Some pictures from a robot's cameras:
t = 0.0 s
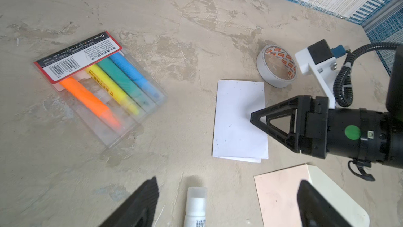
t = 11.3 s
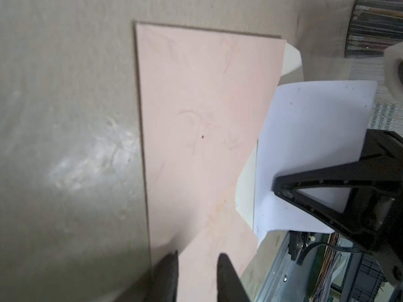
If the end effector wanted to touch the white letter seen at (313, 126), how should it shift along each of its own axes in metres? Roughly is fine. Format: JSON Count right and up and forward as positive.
{"right_m": 0.08, "up_m": 0.03, "forward_m": 0.08}
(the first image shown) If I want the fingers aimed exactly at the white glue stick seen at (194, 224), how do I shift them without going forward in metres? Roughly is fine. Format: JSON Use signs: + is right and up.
{"right_m": -0.03, "up_m": -0.13}
